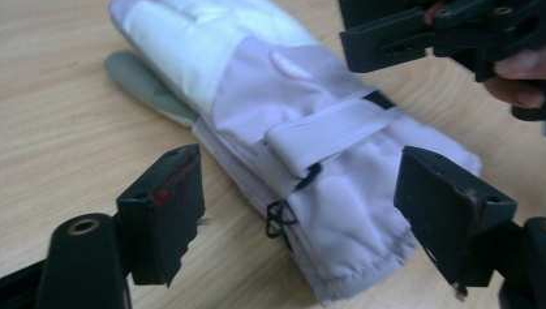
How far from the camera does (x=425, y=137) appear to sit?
0.152 metres

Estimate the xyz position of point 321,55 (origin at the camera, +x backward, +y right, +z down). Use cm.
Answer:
(-18.8, 3.2, -6.6)

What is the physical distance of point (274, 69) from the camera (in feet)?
0.503

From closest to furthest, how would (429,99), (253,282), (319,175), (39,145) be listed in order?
(319,175)
(253,282)
(39,145)
(429,99)

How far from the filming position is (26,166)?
0.562 feet

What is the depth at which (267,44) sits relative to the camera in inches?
6.53

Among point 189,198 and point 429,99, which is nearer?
point 189,198

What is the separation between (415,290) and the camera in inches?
6.79

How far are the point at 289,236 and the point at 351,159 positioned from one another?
51 millimetres

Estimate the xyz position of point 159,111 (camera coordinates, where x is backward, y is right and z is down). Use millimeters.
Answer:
(-202, -81, -31)

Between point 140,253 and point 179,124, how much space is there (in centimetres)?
15.9

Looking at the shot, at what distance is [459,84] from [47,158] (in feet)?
1.342

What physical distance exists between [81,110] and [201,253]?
14.0 centimetres

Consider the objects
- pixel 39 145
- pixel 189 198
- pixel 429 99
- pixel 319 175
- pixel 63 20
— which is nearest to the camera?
pixel 189 198

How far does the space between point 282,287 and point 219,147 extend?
0.294 ft

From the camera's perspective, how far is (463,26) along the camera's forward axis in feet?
0.405

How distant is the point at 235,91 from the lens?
15.5 cm

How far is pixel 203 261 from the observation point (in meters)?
0.159

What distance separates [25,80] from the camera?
212mm

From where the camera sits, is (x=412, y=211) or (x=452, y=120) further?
(x=452, y=120)

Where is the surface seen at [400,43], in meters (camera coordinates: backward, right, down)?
(-0.135, 0.061, -0.053)

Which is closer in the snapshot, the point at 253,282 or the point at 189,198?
the point at 189,198

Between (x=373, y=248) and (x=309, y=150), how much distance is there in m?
0.050
